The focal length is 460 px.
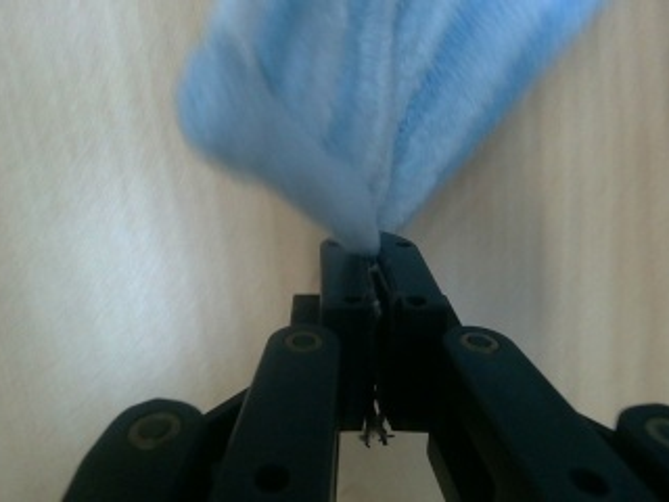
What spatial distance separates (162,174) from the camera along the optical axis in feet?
0.429

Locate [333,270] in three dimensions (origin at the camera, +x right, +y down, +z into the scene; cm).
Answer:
(0.0, 0.4, 9.4)

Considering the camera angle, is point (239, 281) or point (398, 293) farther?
point (239, 281)

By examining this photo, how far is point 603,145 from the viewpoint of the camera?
15.2 centimetres

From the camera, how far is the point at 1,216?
0.125m

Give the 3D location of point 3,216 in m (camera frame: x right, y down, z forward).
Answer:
(-0.094, -0.010, 0.125)

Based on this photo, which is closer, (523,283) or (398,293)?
(398,293)

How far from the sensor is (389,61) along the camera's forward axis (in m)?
0.114

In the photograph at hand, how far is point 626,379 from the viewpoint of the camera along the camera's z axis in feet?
0.553

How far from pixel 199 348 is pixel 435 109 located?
3.88 inches

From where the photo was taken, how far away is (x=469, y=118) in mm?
123

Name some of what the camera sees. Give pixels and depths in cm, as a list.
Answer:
- tabletop (34, 260): 12.9 cm
- cloth (368, 95): 11.6 cm

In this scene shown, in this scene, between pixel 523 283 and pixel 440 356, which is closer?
pixel 440 356

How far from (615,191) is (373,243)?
100mm

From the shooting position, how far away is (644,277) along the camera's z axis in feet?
0.533

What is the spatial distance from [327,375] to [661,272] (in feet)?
0.501

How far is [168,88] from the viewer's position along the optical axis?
0.417 ft

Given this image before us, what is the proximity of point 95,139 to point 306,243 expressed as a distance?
0.068 m
